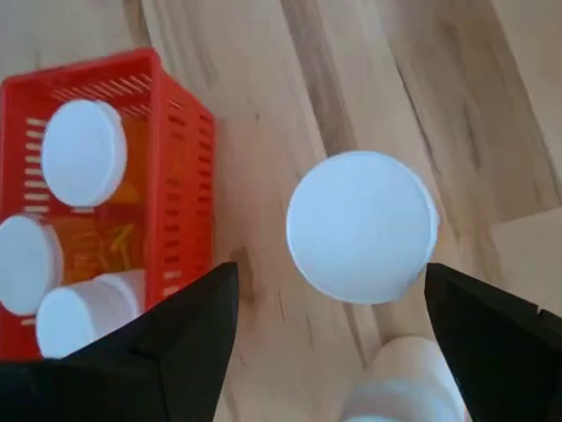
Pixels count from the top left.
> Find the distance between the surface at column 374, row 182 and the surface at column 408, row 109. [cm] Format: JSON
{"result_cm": 7.7}
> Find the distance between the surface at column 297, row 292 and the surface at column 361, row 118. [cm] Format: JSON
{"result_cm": 9.0}
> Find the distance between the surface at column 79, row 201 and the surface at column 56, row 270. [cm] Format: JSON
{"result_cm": 3.5}
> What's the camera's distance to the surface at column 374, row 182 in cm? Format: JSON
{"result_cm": 10.8}
